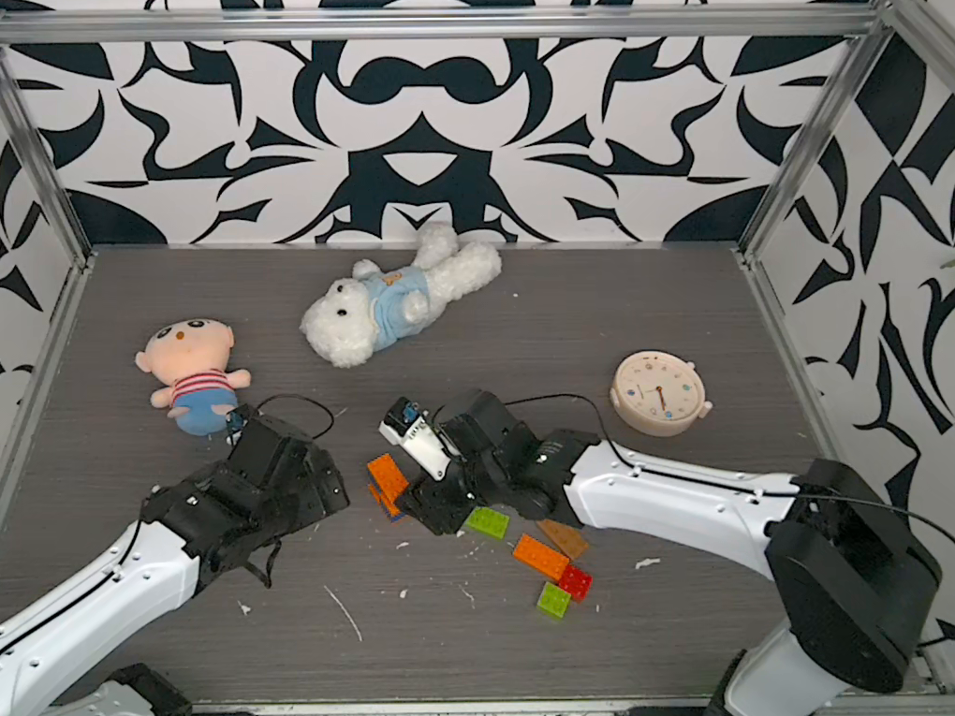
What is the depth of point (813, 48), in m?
1.002
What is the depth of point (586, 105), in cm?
107.8
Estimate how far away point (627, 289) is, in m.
1.236
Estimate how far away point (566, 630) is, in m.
0.837
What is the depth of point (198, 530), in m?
0.581
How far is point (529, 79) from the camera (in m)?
1.039
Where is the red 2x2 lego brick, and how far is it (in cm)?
(578, 583), 85.1 cm
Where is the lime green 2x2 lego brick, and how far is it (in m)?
(554, 601), 0.838 m
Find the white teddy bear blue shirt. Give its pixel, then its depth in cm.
(354, 316), 102.6 cm
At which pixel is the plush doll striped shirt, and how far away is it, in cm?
(193, 356), 98.2 cm
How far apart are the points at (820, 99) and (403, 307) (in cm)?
69.1
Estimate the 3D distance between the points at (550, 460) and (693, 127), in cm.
70.3
